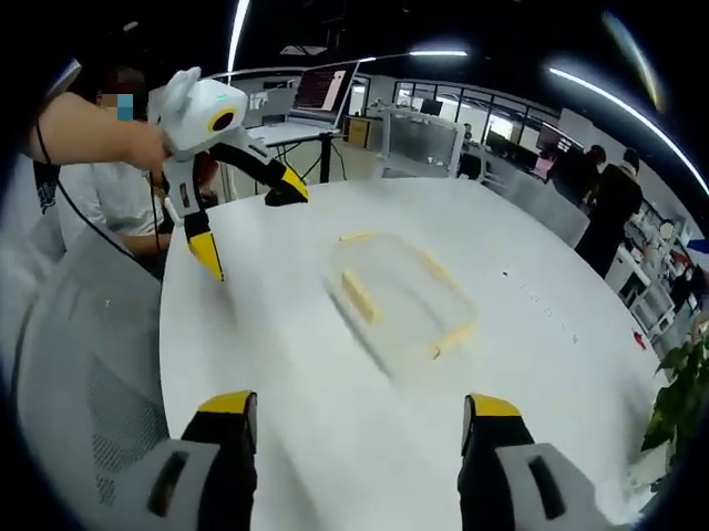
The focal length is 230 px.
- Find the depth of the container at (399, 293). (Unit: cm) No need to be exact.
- 34 cm
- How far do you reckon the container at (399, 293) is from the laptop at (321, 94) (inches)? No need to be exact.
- 28 in
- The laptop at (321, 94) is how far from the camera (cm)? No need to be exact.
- 58 cm
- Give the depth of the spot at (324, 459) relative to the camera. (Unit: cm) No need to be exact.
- 17 cm
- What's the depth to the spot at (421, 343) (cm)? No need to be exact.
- 28 cm
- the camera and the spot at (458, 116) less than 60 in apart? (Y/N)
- N
